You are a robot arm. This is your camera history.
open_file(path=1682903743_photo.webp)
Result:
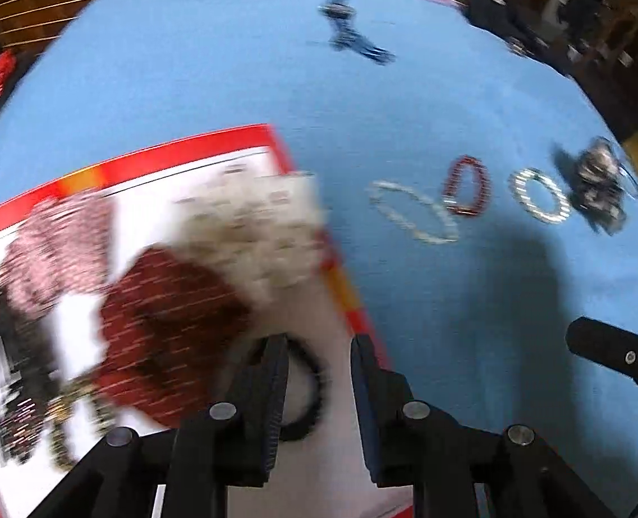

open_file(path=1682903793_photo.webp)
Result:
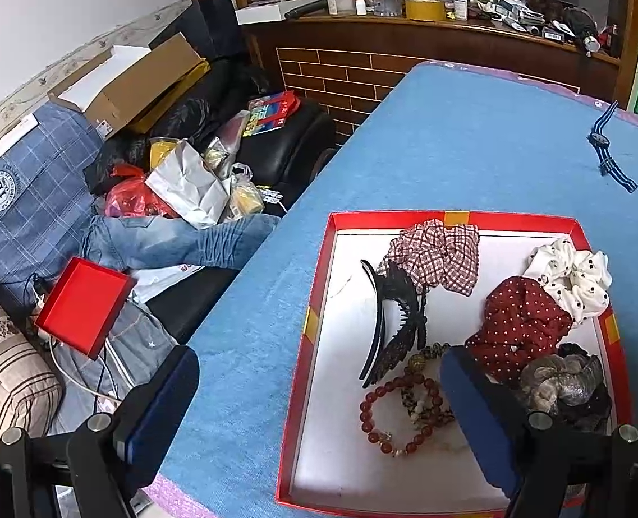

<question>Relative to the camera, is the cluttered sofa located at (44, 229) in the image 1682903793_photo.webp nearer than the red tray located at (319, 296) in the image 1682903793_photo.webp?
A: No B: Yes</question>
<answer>A</answer>
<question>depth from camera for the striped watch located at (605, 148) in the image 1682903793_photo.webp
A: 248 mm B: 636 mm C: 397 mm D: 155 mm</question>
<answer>C</answer>
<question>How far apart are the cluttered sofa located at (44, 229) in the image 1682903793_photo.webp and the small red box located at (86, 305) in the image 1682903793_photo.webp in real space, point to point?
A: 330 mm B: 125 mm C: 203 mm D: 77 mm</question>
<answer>A</answer>
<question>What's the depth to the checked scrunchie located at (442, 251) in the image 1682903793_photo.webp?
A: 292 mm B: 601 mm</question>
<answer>A</answer>
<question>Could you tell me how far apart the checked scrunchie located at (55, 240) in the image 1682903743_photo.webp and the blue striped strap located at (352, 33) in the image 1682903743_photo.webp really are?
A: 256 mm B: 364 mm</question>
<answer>B</answer>
